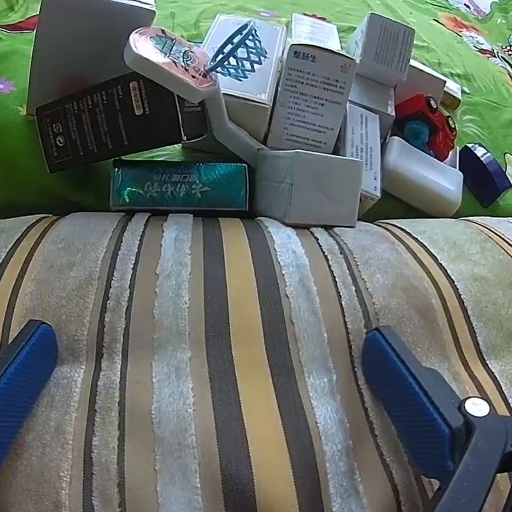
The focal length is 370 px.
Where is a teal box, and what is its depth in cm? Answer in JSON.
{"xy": [142, 185], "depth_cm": 18.2}
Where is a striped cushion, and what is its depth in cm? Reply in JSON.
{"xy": [208, 428], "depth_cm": 8.7}
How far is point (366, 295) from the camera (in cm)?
12.4
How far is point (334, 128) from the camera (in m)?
0.203
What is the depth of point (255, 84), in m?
0.196
